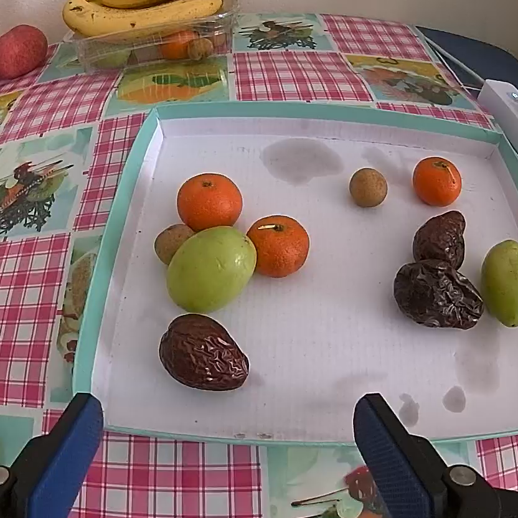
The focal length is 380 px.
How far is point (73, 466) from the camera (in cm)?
8.7
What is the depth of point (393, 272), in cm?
21.8
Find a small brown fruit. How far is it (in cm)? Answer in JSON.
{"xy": [166, 244], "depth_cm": 21.6}
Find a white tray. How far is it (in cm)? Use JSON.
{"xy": [325, 337], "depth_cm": 20.4}
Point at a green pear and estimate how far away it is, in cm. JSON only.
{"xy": [508, 283], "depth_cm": 17.6}
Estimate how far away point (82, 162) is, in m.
0.292
